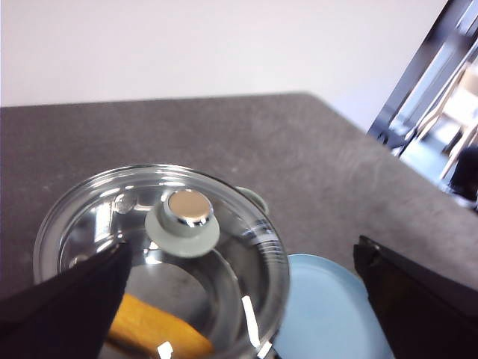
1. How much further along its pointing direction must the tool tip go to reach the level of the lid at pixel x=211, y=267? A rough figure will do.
27 cm.
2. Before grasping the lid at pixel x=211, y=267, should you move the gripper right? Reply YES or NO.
NO
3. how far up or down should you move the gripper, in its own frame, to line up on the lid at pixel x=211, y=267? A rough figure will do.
Down: 19 cm.
